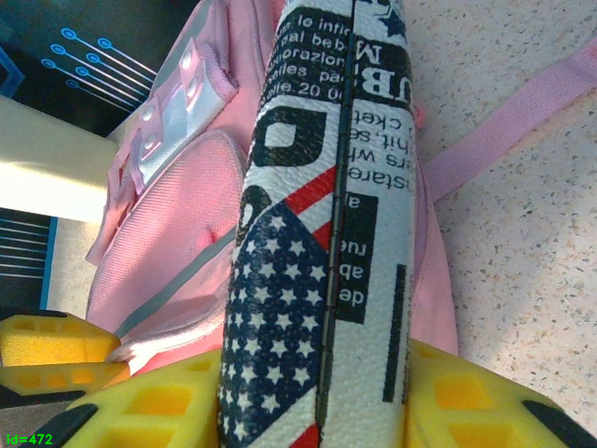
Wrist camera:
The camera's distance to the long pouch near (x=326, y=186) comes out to 6.6 centimeters.
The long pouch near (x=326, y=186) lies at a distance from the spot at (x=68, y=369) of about 18.8 centimeters.
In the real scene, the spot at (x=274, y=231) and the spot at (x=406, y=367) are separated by 3.3 centimeters, point to point.
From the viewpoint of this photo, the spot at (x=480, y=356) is 21.4 centimeters away.
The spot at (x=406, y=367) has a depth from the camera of 6.3 centimeters.
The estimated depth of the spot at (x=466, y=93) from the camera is 25.1 centimeters.
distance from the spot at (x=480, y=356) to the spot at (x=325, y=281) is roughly 19.4 centimeters
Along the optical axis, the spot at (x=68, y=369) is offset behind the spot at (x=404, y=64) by 11.0 centimeters.
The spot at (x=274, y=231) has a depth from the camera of 6.4 centimeters.
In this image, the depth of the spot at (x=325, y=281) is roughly 6.3 centimeters.
